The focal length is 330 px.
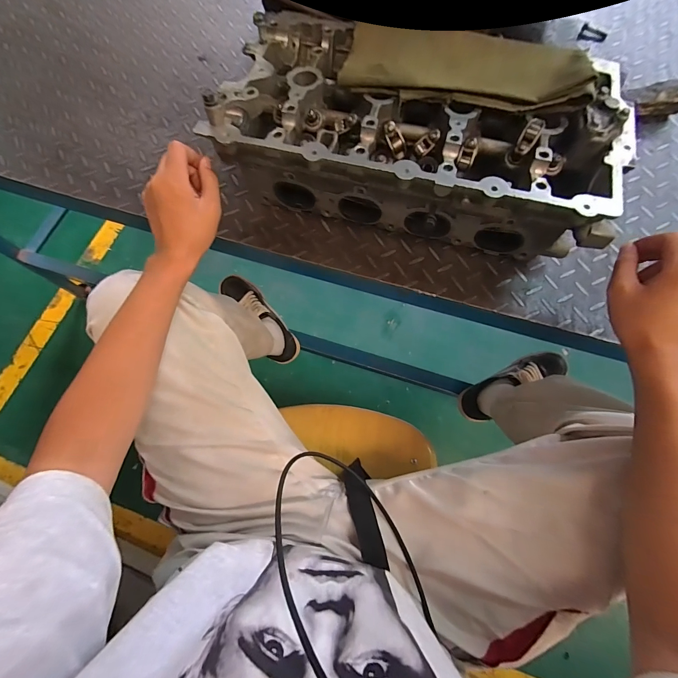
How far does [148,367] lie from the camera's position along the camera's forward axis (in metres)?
0.357

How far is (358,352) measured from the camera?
0.877 meters

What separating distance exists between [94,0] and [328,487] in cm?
102.1

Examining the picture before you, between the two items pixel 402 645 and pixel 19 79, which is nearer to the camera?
pixel 402 645

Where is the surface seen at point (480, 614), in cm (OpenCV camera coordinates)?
(15.5, 30.2, 36.3)

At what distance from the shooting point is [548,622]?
34.1 centimetres

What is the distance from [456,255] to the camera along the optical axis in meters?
0.463

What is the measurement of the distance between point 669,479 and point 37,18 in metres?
1.189

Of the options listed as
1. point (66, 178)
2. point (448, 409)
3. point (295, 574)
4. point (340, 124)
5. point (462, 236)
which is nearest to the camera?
point (295, 574)

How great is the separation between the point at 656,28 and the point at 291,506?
104.0cm

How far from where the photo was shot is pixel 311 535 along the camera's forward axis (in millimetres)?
384

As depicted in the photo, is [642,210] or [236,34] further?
[236,34]

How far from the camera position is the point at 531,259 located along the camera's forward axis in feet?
1.473

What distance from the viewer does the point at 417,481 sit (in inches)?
17.42

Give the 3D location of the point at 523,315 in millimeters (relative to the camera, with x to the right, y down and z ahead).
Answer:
(236, -30, 425)

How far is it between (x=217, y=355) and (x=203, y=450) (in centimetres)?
12.0

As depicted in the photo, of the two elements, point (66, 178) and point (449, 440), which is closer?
point (66, 178)

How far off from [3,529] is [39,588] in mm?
58

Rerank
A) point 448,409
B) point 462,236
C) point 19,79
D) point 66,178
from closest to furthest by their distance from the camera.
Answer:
point 462,236 → point 66,178 → point 19,79 → point 448,409

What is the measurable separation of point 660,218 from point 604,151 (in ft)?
0.737

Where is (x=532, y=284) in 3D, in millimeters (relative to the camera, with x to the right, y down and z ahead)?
(261, -73, 446)

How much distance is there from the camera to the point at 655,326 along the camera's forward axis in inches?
12.17

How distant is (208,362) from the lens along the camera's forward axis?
42.6 cm
